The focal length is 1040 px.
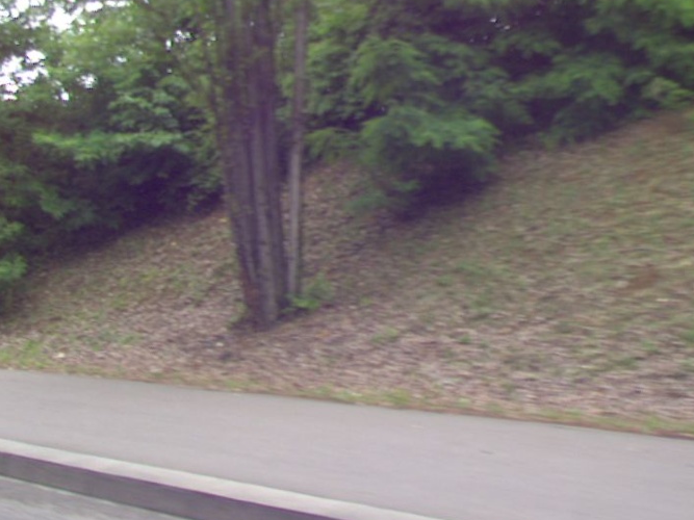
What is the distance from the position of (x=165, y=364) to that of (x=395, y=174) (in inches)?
177

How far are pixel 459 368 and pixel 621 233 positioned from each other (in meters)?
2.86

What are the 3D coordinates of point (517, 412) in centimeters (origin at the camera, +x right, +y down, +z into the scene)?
(141, 123, 861)

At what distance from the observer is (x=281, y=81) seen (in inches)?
538

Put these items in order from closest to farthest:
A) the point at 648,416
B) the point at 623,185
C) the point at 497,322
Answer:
the point at 648,416
the point at 497,322
the point at 623,185

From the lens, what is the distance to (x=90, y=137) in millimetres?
17919

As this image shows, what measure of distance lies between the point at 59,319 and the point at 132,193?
3208 millimetres

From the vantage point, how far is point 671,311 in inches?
404

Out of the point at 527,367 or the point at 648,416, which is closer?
the point at 648,416

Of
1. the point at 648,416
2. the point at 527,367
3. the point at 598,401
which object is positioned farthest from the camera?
the point at 527,367

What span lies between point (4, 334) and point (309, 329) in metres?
6.73

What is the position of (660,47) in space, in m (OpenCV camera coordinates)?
(4.12, -2.72, 13.69)

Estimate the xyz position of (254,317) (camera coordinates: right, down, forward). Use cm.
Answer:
(-118, 72, 1321)

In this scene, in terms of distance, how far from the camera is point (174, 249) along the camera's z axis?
57.5 feet

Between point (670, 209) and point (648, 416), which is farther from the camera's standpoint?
point (670, 209)

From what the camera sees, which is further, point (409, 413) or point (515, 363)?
point (515, 363)

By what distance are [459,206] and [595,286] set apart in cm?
349

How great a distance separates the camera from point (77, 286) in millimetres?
17754

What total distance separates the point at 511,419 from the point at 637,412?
3.79 feet

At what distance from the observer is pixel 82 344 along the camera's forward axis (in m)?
15.2

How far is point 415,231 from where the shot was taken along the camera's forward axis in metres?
14.4

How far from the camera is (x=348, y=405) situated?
9.39 m

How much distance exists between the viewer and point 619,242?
11.9m
